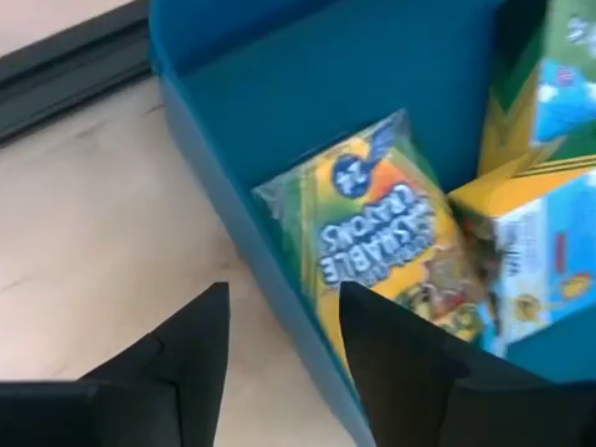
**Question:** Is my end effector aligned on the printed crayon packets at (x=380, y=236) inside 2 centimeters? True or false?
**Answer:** false

